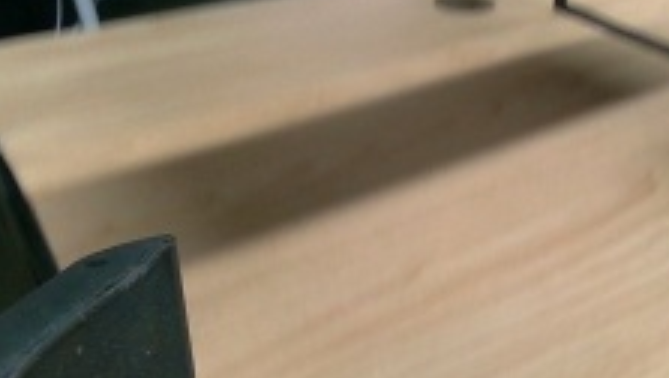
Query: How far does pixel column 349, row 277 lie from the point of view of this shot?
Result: roughly 237 mm
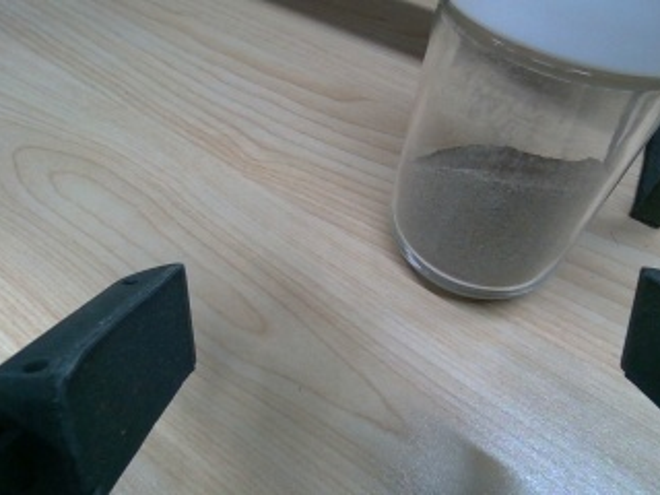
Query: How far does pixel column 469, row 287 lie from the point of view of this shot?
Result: roughly 158 mm
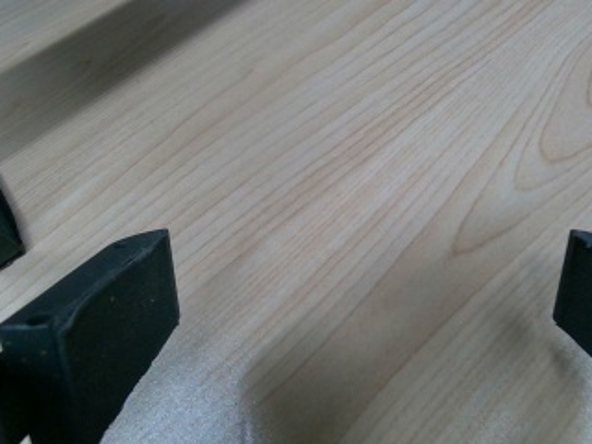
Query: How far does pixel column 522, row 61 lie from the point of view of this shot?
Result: roughly 199 mm
